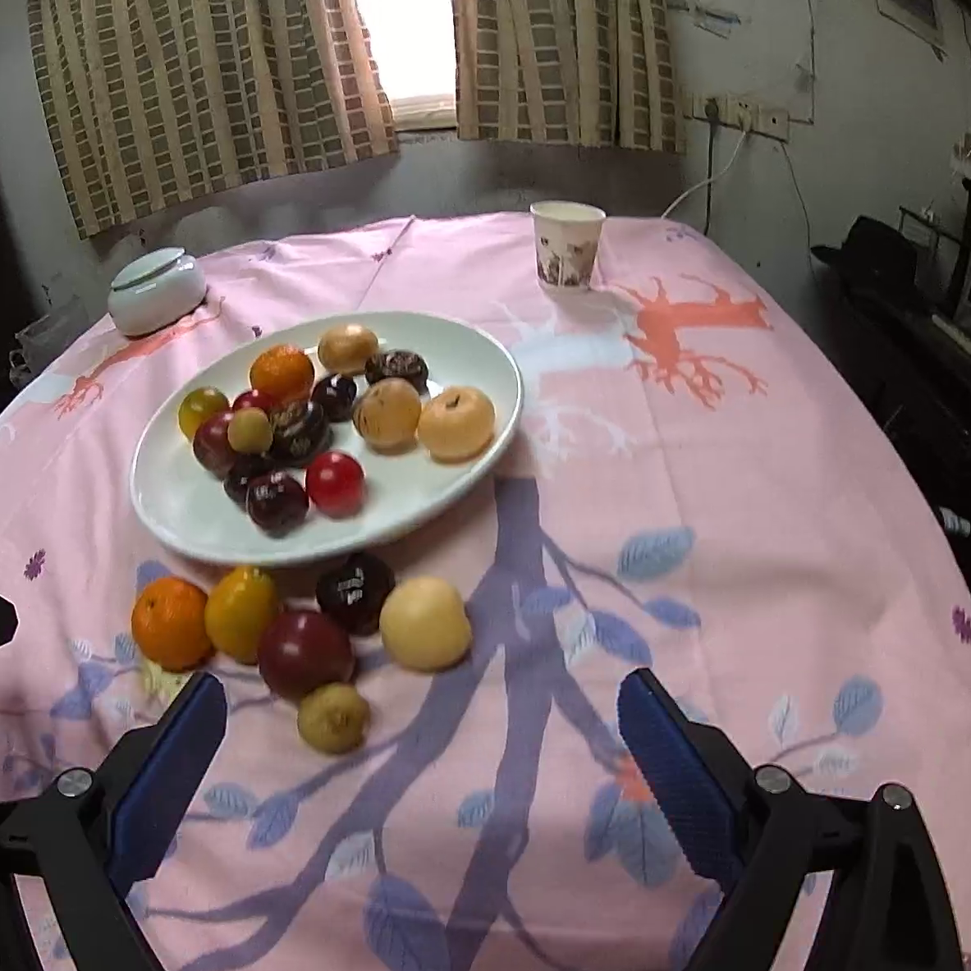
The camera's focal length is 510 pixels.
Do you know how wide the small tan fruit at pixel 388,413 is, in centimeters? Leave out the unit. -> 3.6
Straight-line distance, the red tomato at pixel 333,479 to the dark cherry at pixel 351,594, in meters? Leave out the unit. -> 0.068
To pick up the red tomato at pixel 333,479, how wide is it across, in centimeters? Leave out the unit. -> 3.1
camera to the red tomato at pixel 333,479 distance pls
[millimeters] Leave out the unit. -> 255
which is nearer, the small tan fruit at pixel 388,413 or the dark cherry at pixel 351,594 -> dark cherry
